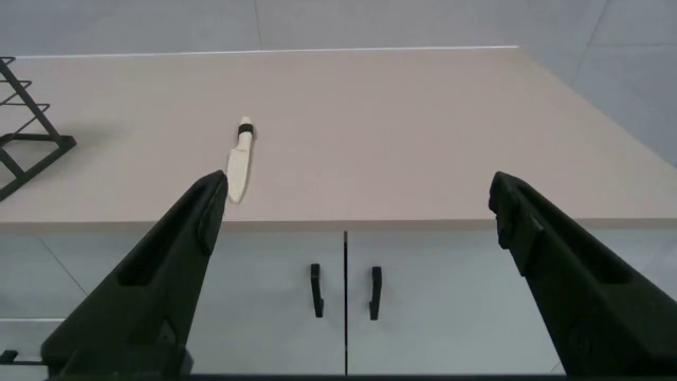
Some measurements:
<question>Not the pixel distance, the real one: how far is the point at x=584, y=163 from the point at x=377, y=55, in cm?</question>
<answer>46.4</answer>
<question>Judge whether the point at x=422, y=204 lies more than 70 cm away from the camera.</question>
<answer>Nope.</answer>
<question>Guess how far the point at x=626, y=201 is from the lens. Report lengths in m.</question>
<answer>0.408</answer>
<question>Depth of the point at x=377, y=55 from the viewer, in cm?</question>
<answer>75.7</answer>
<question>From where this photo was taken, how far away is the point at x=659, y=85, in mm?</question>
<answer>937</answer>
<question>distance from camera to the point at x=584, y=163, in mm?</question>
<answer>465</answer>
